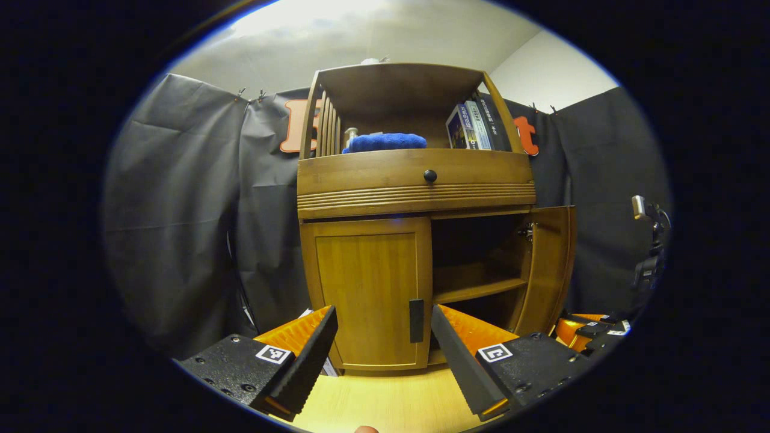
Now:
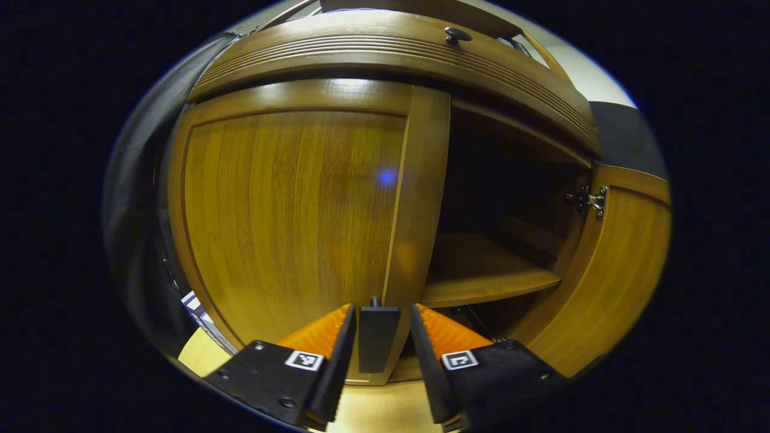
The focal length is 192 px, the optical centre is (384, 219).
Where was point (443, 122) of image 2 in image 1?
[429, 232]
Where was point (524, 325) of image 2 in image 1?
[514, 315]
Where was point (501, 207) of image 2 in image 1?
[488, 241]
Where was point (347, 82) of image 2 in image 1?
[392, 222]
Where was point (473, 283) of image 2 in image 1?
[463, 290]
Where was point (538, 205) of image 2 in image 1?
[506, 238]
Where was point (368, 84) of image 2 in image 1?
[396, 220]
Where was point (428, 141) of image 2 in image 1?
[424, 240]
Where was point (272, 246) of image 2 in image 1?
[372, 284]
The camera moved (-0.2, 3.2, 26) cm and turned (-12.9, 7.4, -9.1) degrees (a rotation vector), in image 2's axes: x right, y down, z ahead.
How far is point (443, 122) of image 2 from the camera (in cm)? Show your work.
Same point in image 1: (429, 232)
Lens distortion: too large to triangulate
Depth ≈ 11.6 cm
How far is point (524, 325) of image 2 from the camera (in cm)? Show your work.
Same point in image 1: (514, 315)
Lens distortion: too large to triangulate
Depth ≈ 24.6 cm
